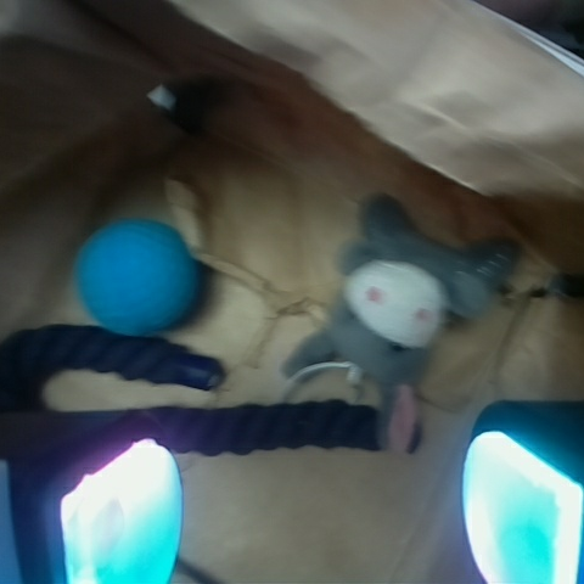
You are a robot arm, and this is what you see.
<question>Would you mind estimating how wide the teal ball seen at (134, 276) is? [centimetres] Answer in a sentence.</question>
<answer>A gripper closing on the teal ball seen at (134, 276) needs an opening of about 4.0 centimetres.</answer>
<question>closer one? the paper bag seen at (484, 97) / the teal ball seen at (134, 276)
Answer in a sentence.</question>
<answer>Comparing how far the paper bag seen at (484, 97) and the teal ball seen at (134, 276) are from the camera, the nearer is the paper bag.</answer>
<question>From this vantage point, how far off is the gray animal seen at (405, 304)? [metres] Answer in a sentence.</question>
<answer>Seen from the camera, the gray animal seen at (405, 304) lies at a depth of 0.118 metres.</answer>
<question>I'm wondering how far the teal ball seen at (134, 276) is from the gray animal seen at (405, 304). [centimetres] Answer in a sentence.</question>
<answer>The gray animal seen at (405, 304) and the teal ball seen at (134, 276) are 8.8 centimetres apart.</answer>
